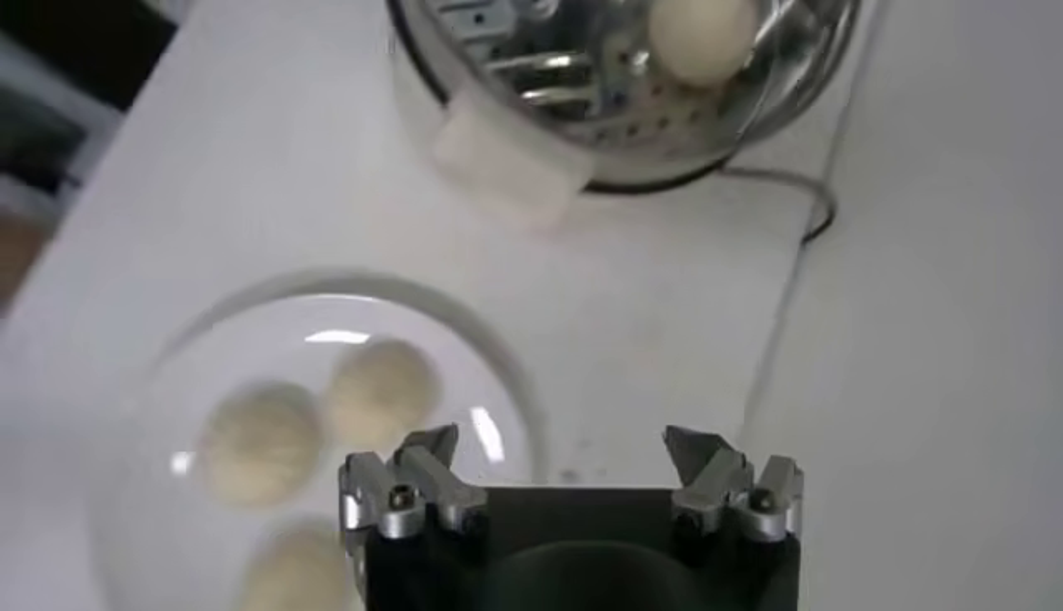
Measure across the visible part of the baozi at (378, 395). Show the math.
Physical span: about 9.1 cm
Edge pixels: (337, 437), (421, 353)
Apparent span = sqrt((421 - 337)^2 + (437 - 353)^2) = 119 px
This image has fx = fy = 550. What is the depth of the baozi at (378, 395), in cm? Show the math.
Depth = focal length * physical span / apparent span = 550 * 9.1 / 119 = 42.1 cm
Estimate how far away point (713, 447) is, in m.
0.191
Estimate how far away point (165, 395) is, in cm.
39.7
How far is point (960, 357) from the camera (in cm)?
54.6
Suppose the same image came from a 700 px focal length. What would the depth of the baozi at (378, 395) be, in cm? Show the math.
Depth = focal length * physical span / apparent span = 700 * 9.1 / 119 = 53.5 cm
